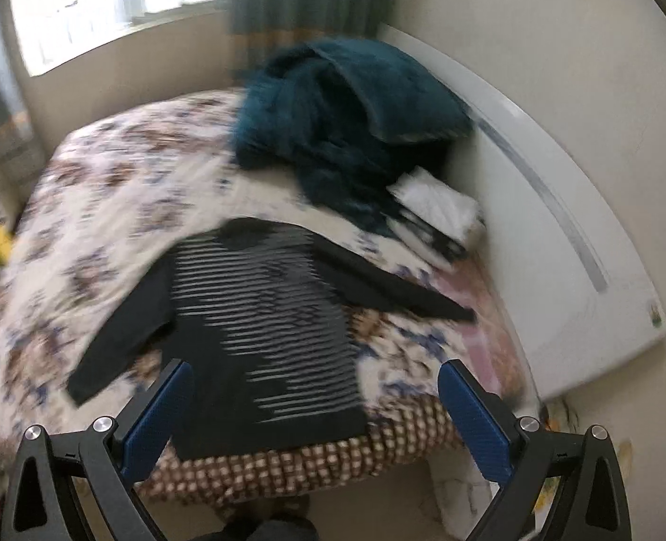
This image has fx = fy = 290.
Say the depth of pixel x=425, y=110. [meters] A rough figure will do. approx. 0.75 m
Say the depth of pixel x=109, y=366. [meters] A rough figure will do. approx. 0.52 m
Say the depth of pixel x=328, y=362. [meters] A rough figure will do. approx. 0.63 m
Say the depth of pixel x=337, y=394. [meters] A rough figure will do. approx. 0.60 m
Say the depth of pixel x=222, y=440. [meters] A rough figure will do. approx. 0.50 m
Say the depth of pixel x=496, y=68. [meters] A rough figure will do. approx. 0.67 m
